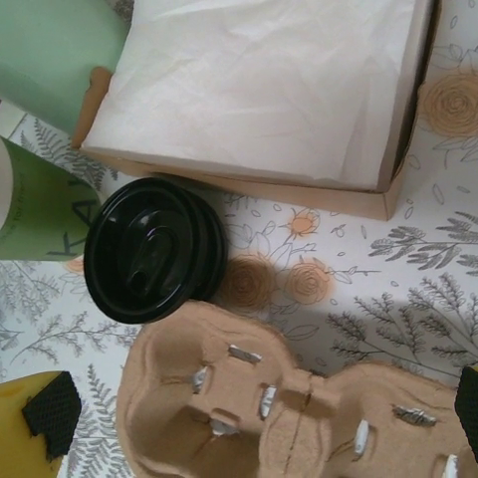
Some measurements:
Which way should the round black lid slide to get farther from the centre of the photo, left or right? Answer in JSON.
Answer:
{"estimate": "left"}
Would a gripper moving from the brown cardboard cup carrier to the round black lid need to go leftward in the frame? Answer in JSON.
Answer:
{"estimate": "yes"}
When a scanner sweeps this picture from top to bottom, does it reach the round black lid earlier than the brown cardboard cup carrier? Answer in JSON.
Answer:
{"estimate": "yes"}
Viewed upside down, would the brown cardboard cup carrier look higher in the photo than the round black lid? Answer in JSON.
Answer:
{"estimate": "yes"}
